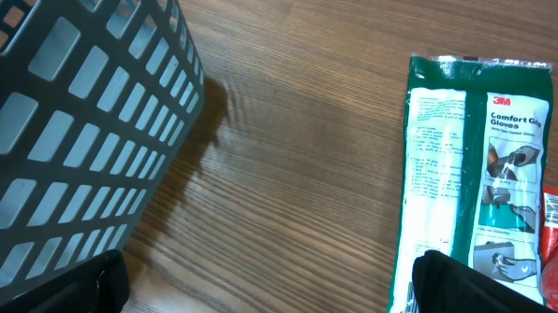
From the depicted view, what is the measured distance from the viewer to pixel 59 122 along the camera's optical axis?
0.481 feet

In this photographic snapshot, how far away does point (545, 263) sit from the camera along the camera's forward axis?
275 mm

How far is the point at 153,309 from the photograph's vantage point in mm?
307

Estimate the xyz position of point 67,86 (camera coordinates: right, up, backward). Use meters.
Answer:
(-0.100, 0.033, -0.142)

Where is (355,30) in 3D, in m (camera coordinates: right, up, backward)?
(0.088, 0.146, -0.352)

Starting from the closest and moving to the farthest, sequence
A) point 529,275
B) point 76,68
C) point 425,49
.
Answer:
point 76,68 → point 529,275 → point 425,49

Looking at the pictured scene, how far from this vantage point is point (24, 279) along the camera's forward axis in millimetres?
173

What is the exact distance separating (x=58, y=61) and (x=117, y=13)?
0.039 m

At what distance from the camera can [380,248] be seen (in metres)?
0.302

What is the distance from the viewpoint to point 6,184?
5.27 inches

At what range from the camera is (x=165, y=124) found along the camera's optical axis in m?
0.255

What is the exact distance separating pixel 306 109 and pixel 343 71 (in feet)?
0.199

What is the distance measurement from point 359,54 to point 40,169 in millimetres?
313

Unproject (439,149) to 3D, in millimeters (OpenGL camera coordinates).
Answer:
(158, 6, -299)

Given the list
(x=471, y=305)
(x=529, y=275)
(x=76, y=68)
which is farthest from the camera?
(x=529, y=275)

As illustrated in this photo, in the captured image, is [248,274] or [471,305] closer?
[471,305]

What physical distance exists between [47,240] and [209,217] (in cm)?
15.9

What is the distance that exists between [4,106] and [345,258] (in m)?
0.282

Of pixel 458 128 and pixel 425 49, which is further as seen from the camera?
pixel 425 49

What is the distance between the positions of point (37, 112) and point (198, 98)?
17.7 cm

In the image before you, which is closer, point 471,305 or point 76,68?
point 471,305

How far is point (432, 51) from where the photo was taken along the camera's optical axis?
0.340 metres

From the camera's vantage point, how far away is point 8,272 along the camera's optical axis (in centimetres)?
15.9
